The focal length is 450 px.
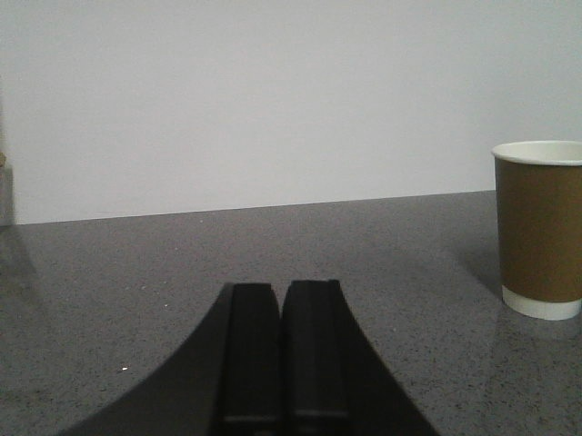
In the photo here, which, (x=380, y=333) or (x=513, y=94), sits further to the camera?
(x=513, y=94)

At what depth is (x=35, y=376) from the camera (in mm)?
335

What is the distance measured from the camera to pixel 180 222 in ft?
2.20

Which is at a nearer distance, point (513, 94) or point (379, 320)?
point (379, 320)

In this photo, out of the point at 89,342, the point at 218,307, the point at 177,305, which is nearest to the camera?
the point at 218,307

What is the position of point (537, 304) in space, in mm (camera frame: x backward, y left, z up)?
(-368, -210, -85)

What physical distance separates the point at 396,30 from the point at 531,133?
0.881ft

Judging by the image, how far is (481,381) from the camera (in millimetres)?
302

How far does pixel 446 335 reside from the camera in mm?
356

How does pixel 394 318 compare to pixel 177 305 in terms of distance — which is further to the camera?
pixel 177 305

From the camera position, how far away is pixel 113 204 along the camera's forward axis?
2.386 feet

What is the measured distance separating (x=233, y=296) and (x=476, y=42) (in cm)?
69.0

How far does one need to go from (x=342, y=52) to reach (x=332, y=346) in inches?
25.21

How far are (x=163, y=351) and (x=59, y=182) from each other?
18.25 inches

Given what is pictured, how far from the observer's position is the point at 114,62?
2.194 ft

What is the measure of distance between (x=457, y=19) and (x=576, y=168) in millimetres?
426

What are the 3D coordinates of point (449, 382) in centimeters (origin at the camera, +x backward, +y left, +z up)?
(-30.3, -11.4, -12.3)

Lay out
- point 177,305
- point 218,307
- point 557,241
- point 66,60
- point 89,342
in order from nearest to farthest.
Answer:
1. point 218,307
2. point 557,241
3. point 89,342
4. point 177,305
5. point 66,60

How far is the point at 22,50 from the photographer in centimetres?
65.8

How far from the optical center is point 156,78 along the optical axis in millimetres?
677

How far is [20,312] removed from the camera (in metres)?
0.43

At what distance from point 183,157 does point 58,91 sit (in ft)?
0.67

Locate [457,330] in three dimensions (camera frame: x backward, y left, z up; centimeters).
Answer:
(-36.2, -14.3, -10.4)
